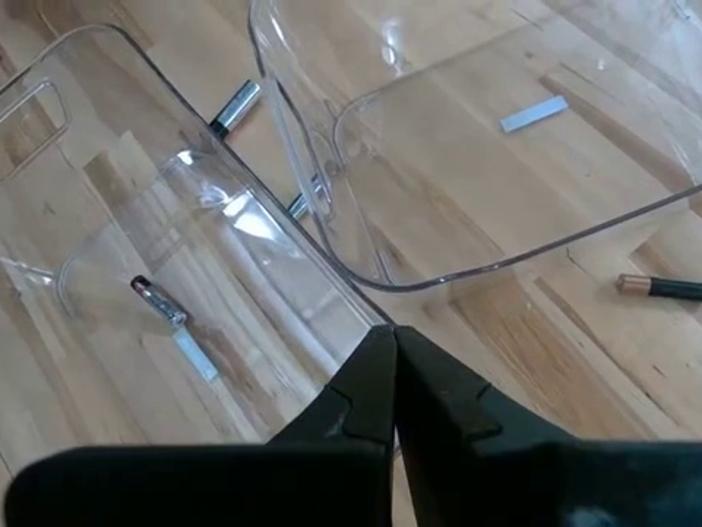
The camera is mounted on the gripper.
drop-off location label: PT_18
What's the sideways correction so the jaws line up with the battery at (161, 299)? Tell me briefly.
=> From here, 13.4 cm to the left.
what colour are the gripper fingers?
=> Black
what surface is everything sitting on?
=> It's all on a light wooden surface with a plank-style grain.
how far ahead along the gripper direction is the battery at (161, 299)
Tell me briefly.
=> Still 18.2 cm.
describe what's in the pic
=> A black gripper is over two clear plastic bins on a wooden surface, with batteries and small pale strips in and around the bins.
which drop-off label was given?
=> PT_18
